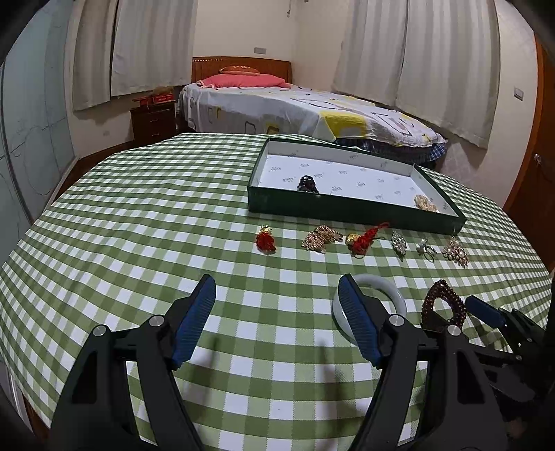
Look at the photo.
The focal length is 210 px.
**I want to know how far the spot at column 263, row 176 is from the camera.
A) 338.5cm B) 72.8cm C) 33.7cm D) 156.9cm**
C)

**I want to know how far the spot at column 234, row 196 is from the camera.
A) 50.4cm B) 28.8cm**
B)

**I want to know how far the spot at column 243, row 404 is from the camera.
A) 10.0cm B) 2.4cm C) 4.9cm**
A)

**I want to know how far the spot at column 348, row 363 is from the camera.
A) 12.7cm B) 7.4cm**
A)

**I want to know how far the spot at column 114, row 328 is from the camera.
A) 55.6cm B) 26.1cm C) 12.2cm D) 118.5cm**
C)

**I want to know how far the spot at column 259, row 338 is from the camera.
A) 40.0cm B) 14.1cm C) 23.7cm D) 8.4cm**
B)

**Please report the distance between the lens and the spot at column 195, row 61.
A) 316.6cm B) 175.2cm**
B)

